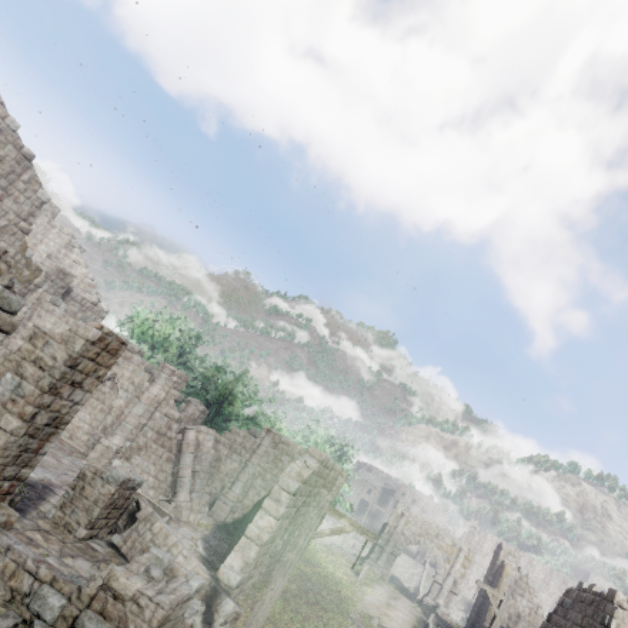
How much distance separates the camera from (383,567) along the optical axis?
3668cm

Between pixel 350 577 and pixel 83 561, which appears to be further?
pixel 350 577

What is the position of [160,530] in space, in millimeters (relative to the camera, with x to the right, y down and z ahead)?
(-4673, 6769, 14017)

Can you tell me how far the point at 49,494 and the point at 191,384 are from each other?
63.9ft

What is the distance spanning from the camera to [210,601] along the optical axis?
12.5 meters

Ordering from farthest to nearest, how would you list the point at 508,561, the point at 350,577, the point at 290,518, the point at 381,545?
the point at 381,545 > the point at 350,577 > the point at 508,561 > the point at 290,518

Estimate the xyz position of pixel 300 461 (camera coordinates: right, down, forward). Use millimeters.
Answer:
(-448, 5726, 17029)

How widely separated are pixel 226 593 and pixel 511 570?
21.9 meters

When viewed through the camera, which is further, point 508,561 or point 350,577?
point 350,577

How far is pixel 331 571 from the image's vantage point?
1105 inches

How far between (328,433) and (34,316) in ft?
66.7

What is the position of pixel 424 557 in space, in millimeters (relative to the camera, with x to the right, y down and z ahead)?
(16412, 36091, 62560)

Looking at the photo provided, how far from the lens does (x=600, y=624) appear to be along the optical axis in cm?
1381

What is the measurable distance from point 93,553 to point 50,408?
18.7 ft

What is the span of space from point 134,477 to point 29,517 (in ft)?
9.33

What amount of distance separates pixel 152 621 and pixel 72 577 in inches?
96.7

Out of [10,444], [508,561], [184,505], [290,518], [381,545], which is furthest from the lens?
[381,545]

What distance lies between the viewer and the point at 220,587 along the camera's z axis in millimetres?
13294

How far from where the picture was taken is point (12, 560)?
29.5 feet

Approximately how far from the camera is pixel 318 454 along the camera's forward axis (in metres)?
17.9

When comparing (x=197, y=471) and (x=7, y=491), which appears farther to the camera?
(x=197, y=471)

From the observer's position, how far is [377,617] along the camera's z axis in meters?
21.4

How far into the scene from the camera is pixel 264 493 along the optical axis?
88.9 ft
